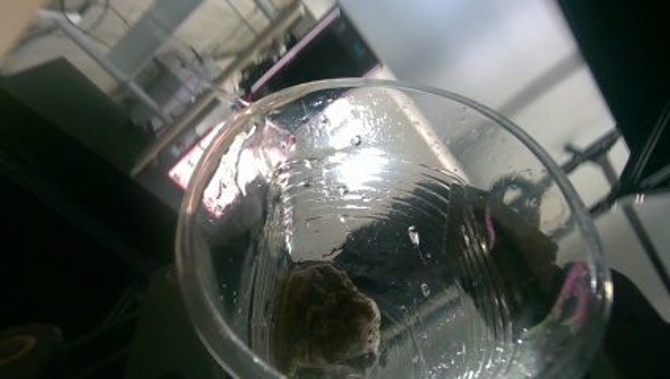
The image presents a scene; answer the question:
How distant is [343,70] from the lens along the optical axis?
1781 millimetres

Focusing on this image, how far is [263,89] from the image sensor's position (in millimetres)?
1864

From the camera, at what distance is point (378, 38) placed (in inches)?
63.23

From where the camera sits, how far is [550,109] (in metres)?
1.672

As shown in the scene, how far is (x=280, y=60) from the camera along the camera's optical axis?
179.1cm

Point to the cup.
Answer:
(441, 158)

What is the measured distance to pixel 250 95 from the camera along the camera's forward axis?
188.8 centimetres

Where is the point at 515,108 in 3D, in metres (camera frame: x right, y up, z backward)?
(0.893, 0.398, -1.681)

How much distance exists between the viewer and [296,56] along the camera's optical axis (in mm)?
1770

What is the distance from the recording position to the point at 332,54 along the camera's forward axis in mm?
1747
